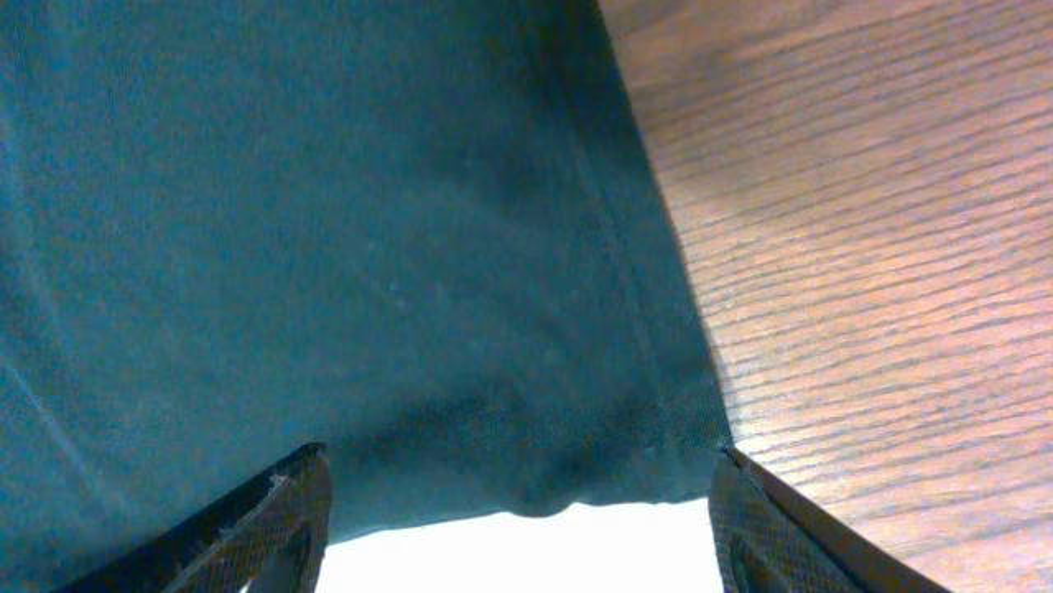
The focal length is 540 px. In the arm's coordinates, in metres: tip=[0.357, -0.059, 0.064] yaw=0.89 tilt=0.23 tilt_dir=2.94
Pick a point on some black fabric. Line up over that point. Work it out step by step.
Black fabric: pixel (338, 246)
Where the gripper would land: (548, 352)
Gap right in the picture: about -0.067 m
Gap up in the picture: about 0.032 m
Picture right, in the arm's axes = (cos(yaw), sin(yaw)) = (cos(0.89), sin(0.89)) = (0.629, 0.777)
Picture up, in the arm's axes = (-sin(yaw), cos(yaw)) = (-0.777, 0.629)
Move = gap right * picture right + gap up * picture up = -0.067 * (0.629, 0.777) + 0.032 * (-0.777, 0.629) = (-0.067, -0.032) m
Target = tip + move = (0.357, -0.059) + (-0.067, -0.032) = (0.290, -0.091) m
Length of the move = sqrt((-0.067)^2 + (-0.032)^2) = 0.074 m
Lined up before the move (within 0.02 m)? 0.074 >= 0.02, so no
